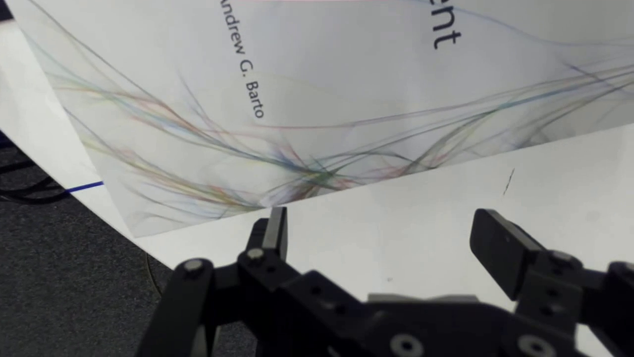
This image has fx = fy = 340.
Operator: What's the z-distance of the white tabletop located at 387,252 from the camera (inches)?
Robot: 10.3 in
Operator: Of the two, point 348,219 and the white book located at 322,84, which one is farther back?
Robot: point 348,219
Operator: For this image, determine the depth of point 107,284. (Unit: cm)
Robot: 116.3 cm
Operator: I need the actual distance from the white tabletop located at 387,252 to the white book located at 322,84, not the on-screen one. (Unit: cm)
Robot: 16.8 cm
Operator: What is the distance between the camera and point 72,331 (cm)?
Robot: 124.1 cm
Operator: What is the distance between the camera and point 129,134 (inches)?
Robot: 5.4 in
